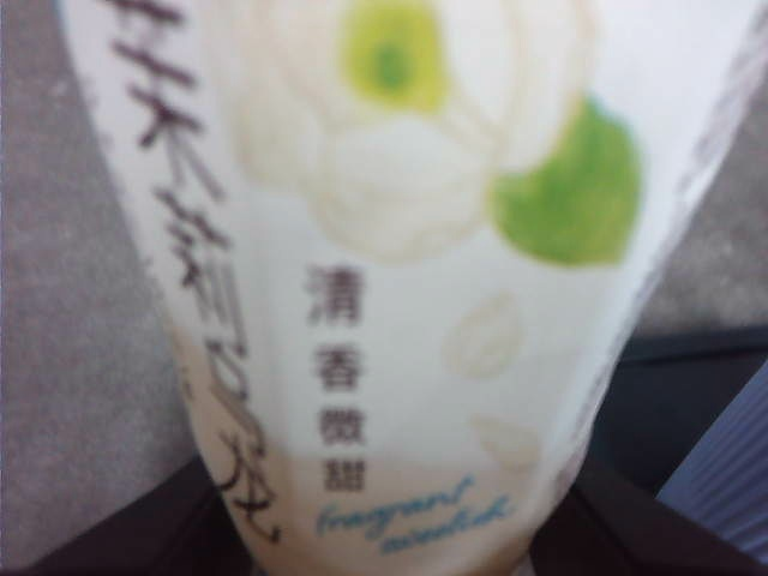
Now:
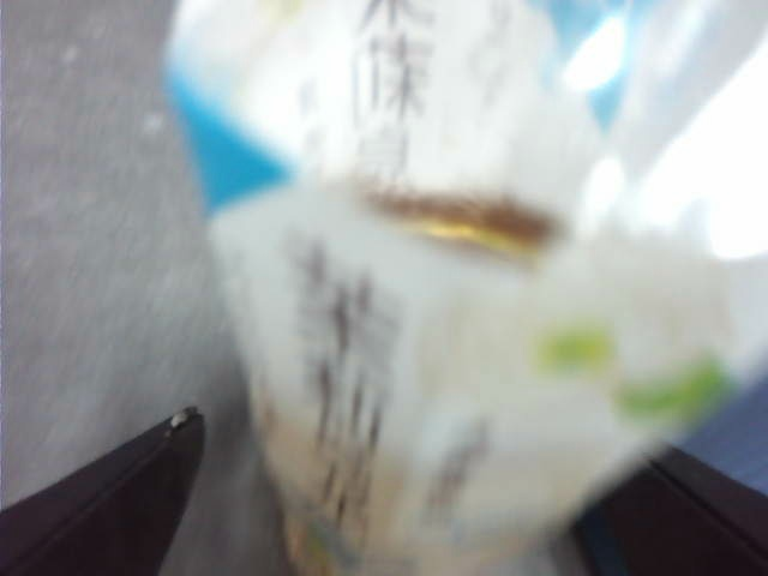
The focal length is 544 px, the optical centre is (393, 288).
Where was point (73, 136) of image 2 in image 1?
[57, 171]
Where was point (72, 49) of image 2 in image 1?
[62, 86]
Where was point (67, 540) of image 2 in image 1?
on the gripper
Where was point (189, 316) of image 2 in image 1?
[166, 358]
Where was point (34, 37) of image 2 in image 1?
[23, 73]
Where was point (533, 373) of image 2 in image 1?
moved
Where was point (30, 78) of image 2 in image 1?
[17, 113]
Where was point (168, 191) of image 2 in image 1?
hidden
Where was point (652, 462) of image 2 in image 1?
on the gripper
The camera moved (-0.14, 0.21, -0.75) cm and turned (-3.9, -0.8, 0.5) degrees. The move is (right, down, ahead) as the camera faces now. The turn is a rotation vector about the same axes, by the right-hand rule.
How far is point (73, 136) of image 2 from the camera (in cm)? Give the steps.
In image 1: (57, 171)
Lens distortion: small
Without the rotation = (57, 171) rotated by (3.9, 0.8, -0.5) degrees = (61, 136)
Shift in x = 61 − 73 = -12 px
Pixels from centre = 61 − 393 = -332 px
Depth = (focal length × move right − pixels from centre × move ahead) / shift = (544 × (-0.14) − (-332) × (-0.75)) / (-12) = (-76.16 − 249) / (-12) = -325.16 / (-12) = 27.1 cm
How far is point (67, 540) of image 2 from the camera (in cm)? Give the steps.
In image 1: it moves with the camera, so can't triangulate
Estimated depth ≈ 7.9 cm
